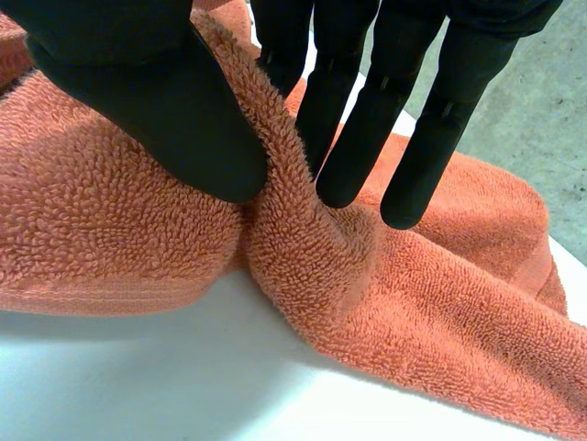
depth of pixel <567, 285>: 16.1 inches.
pixel <414, 197> camera distance: 5.0 inches.
depth at pixel <419, 401>: 6.2 inches.
pixel <563, 137> camera distance: 21.2 inches.
distance from camera to pixel <428, 52>: 25.7 inches.
pixel <458, 418> depth value: 6.3 inches.
